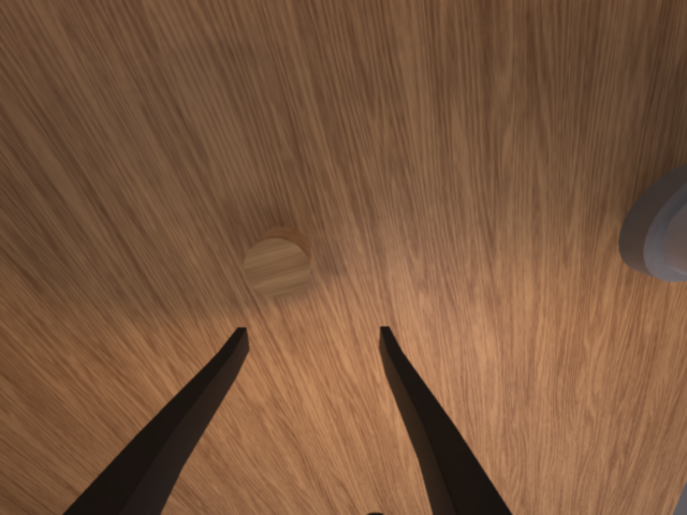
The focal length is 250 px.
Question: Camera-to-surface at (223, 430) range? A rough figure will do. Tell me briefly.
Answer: It's roughly 25cm from the lens.

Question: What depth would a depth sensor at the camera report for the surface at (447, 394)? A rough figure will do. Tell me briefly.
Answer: Around 25cm.

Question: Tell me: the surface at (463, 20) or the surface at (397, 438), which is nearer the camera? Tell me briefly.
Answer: Pretty sure it's the surface at (463, 20).

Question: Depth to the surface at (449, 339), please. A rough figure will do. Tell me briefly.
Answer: It's about 22cm away.

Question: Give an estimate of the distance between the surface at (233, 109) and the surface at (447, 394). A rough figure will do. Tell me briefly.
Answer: I'd say 30cm.

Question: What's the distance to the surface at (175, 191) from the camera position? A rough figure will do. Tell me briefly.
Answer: Estimated at 17cm.

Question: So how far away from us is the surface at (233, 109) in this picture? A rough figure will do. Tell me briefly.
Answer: It's about 15cm away.

